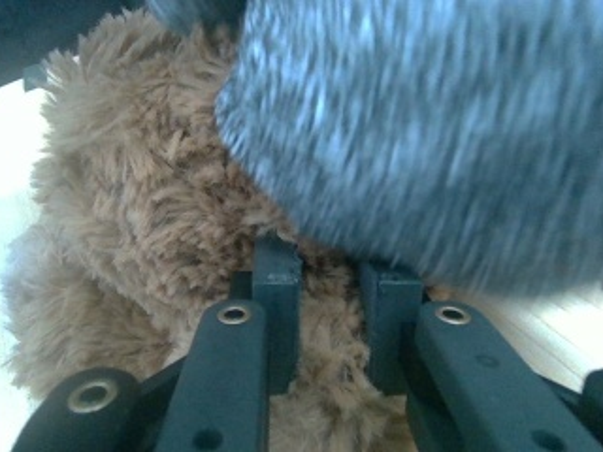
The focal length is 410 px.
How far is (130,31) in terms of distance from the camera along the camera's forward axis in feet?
0.33

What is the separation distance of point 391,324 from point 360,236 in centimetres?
1.9

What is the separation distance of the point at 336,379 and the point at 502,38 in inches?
2.98

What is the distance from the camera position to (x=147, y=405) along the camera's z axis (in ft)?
0.20

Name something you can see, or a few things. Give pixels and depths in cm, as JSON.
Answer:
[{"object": "brown plush toy", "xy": [140, 245], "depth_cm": 9.3}]

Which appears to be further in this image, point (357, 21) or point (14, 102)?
point (14, 102)

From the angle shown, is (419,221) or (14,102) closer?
(419,221)

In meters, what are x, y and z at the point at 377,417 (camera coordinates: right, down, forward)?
(0.016, 0.041, 0.088)

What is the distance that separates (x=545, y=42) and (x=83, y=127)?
103 mm

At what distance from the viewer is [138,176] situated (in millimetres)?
92

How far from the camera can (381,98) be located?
90mm

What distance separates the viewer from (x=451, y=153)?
0.09 metres

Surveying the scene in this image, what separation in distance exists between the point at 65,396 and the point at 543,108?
0.318ft

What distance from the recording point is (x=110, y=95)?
9.9 cm

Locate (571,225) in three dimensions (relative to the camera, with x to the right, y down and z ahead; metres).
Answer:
(0.055, 0.000, 0.086)

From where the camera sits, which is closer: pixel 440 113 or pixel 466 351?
pixel 466 351

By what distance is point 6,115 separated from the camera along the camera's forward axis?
0.32 metres

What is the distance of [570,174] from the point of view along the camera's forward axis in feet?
0.28
